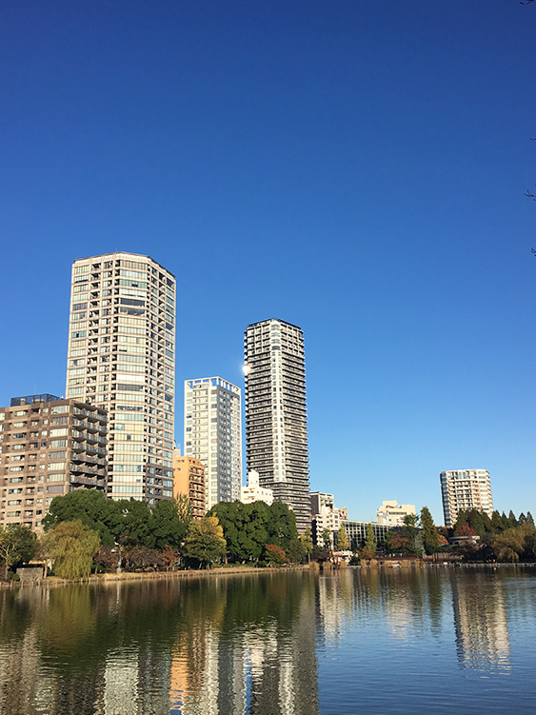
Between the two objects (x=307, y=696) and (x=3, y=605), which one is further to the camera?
(x=3, y=605)

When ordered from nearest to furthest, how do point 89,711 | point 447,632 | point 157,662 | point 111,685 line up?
point 89,711
point 111,685
point 157,662
point 447,632

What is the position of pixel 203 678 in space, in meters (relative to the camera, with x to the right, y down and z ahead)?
(-3.15, 15.66, 32.52)

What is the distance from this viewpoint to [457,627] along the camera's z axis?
50.6 metres

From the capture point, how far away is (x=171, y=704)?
27404 mm

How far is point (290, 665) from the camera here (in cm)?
3628

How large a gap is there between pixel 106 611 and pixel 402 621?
28.4m

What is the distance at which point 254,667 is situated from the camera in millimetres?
35248

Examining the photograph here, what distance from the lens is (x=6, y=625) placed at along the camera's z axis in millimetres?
53208

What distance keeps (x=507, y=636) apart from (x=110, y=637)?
27142 millimetres

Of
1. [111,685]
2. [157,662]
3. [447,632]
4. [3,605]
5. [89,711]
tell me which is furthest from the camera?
[3,605]

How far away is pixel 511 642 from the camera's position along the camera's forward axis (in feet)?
140

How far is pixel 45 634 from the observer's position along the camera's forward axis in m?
47.8

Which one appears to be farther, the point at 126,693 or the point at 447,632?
the point at 447,632

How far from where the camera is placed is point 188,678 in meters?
32.4

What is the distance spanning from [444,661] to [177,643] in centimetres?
1711

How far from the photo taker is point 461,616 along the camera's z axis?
57.7 meters

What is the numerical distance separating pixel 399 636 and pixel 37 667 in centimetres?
2470

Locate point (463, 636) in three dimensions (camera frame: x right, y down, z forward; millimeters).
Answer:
(13434, 19256, 45952)

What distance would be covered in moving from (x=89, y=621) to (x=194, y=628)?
10866 millimetres

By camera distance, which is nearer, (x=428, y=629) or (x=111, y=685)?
(x=111, y=685)

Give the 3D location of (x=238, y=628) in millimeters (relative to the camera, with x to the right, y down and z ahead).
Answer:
(-2294, 21167, 51904)

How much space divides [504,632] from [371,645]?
1091 cm
